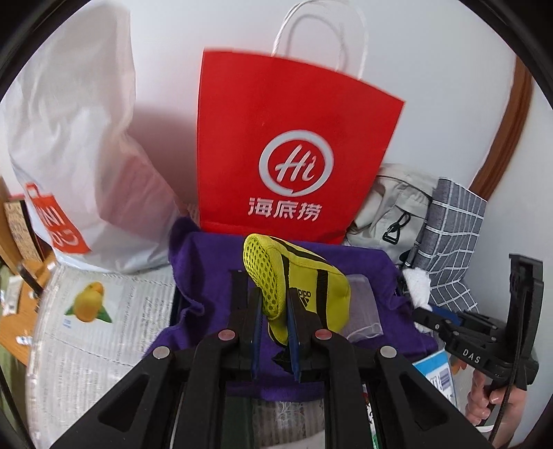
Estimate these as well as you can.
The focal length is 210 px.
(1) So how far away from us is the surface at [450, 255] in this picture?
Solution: 0.308 m
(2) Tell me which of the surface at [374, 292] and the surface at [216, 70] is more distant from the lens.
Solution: the surface at [374, 292]
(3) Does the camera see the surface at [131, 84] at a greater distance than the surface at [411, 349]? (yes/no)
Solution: no
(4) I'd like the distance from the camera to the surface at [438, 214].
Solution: 0.255 m
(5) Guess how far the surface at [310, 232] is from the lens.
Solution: 0.310 m
